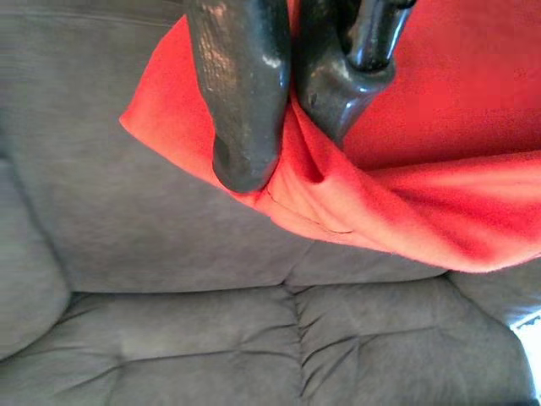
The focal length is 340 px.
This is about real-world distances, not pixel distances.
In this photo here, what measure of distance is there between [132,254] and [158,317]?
0.185 metres

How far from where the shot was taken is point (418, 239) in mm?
72

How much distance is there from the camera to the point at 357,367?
2.542ft

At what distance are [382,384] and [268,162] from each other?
86.2 cm

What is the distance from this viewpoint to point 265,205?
0.088m

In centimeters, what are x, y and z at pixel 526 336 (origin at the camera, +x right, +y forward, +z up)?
(73.3, 96.2, -38.8)

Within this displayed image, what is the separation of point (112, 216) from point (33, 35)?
0.782ft

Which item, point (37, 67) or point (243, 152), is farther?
point (37, 67)

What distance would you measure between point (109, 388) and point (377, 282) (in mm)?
635

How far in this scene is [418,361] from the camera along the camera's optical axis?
31.78 inches

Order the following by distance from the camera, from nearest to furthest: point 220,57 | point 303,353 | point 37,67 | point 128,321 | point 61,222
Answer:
point 220,57, point 37,67, point 61,222, point 128,321, point 303,353

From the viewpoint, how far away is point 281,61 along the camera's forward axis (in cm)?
5.4

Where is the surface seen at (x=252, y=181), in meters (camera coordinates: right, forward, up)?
(-0.005, 0.076, 0.005)

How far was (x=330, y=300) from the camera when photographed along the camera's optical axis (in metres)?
0.817

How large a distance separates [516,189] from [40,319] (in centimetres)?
71.4

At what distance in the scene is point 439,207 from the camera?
0.083 metres

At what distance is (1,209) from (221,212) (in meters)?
0.274

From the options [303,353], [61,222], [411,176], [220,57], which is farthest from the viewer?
[303,353]

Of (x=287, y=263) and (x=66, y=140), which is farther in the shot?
(x=287, y=263)

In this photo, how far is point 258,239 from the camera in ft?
1.932

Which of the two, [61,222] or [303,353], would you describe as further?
[303,353]

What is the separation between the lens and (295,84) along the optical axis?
6.2 cm

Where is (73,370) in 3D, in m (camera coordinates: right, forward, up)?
(-0.361, 0.602, -0.304)
